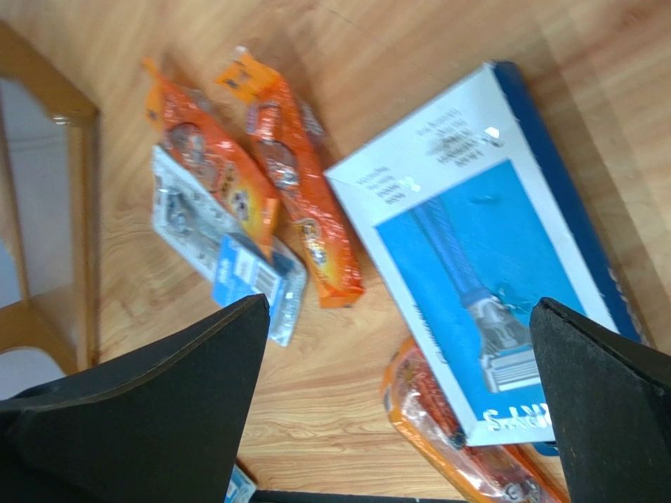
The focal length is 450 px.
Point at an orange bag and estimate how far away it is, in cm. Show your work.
Position in the image: (281, 119)
Edges: (243, 51), (357, 297)
Apparent span = √((357 − 243)² + (297 − 51)²) = 271 px
Real span ≈ 17.0 cm
Depth = focal length × real span / apparent span = 450 × 17.0 / 271 = 28.2 cm
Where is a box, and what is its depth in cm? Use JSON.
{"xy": [455, 189], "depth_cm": 22.5}
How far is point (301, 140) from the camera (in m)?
0.286
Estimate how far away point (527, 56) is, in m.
0.217
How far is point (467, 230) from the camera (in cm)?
23.0
